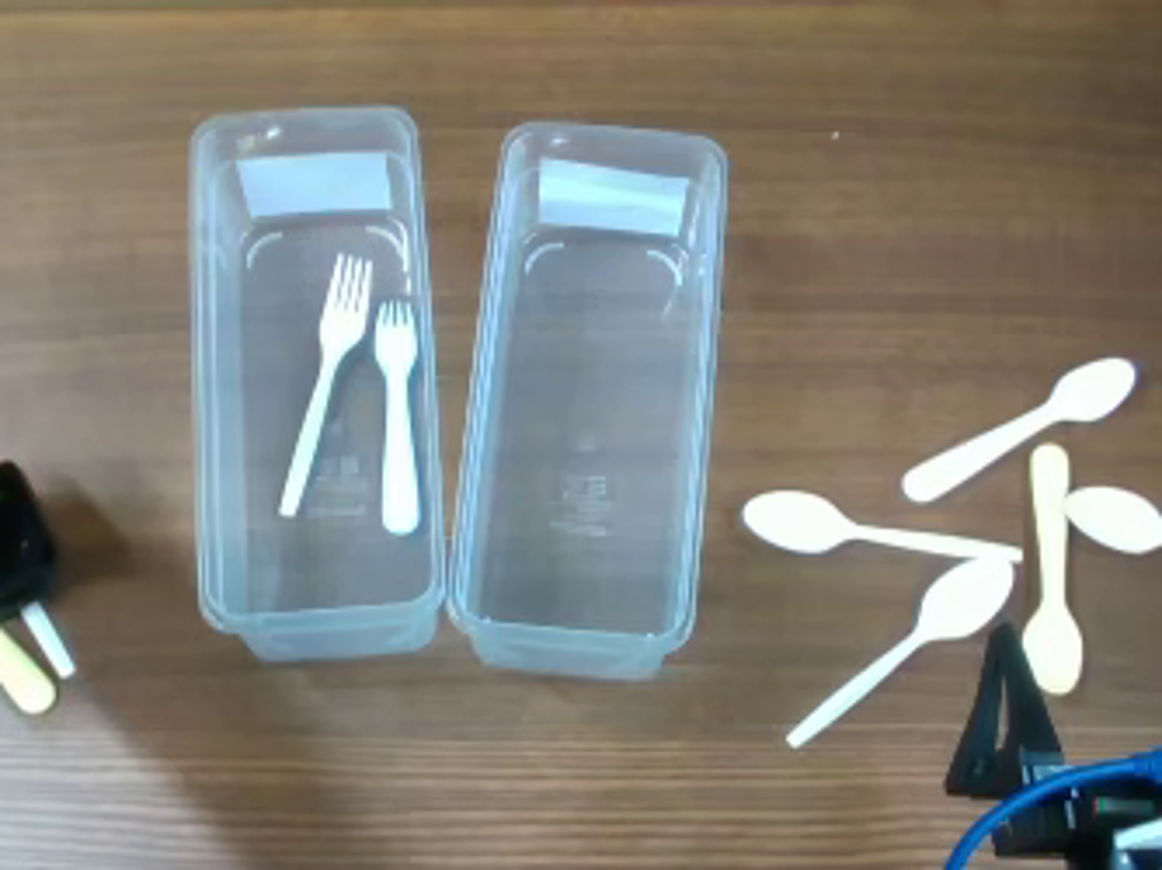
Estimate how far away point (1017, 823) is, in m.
0.711
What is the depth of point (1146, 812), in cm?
67.7
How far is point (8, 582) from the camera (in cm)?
83.6
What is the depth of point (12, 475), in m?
0.849
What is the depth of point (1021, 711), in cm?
68.6
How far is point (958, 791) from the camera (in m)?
0.721
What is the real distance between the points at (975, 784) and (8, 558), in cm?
50.2
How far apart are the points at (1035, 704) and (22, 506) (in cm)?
52.1
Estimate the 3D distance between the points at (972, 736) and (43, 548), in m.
0.480
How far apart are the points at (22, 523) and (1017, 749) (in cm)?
51.5
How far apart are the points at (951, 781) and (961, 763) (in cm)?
1.0
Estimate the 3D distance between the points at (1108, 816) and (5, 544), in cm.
56.2
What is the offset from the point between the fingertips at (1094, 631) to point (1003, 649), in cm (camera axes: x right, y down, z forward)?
-4.9, 0.8, -2.2
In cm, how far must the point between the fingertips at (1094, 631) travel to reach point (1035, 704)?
7.5
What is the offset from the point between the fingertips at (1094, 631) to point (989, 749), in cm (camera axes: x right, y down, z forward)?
-5.3, 5.4, -1.5
